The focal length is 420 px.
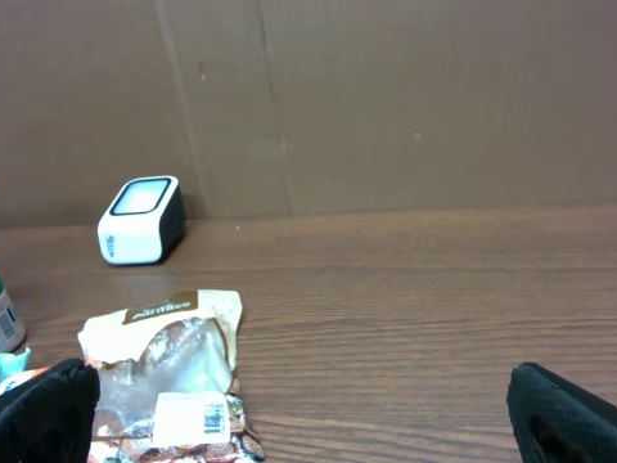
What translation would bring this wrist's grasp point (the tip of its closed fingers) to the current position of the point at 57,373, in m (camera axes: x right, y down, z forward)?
(-0.049, -0.007, -0.014)

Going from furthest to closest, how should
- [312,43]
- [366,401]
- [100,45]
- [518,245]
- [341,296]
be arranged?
1. [100,45]
2. [312,43]
3. [518,245]
4. [341,296]
5. [366,401]

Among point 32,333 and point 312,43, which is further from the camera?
point 312,43

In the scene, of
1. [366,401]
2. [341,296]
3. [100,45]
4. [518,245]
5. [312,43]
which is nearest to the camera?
[366,401]

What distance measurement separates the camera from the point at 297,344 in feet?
1.260

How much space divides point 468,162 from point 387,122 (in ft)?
0.409

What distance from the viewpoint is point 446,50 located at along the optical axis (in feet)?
1.692

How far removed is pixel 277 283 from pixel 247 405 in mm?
173

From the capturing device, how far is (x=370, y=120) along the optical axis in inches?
22.51

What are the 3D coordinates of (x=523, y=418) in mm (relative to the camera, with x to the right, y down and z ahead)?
(47, 41, 89)

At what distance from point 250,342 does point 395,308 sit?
145 millimetres

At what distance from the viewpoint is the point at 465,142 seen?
56.0 centimetres

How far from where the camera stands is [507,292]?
41.1 centimetres

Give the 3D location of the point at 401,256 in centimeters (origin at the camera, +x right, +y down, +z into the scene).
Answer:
(11.2, 3.0, 49.9)

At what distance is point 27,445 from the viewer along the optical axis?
0.072 m

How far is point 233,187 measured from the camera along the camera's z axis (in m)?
0.659

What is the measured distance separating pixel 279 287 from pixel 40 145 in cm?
52.2

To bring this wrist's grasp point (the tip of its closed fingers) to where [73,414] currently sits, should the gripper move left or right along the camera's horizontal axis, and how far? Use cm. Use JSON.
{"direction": "left", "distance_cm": 4.9}

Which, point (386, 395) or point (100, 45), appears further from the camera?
point (100, 45)

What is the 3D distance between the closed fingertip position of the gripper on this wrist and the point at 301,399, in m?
0.250

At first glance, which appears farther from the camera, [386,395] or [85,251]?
[85,251]

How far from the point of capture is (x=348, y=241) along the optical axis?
0.555 metres

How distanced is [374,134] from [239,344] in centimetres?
34.2

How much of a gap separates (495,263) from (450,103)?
219 mm

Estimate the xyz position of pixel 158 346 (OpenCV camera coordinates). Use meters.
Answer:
(-0.127, 0.098, 0.353)

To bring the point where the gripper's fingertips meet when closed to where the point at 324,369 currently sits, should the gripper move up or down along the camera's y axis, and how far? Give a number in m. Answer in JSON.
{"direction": "down", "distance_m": 0.082}

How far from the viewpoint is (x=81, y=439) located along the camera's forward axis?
0.088 meters
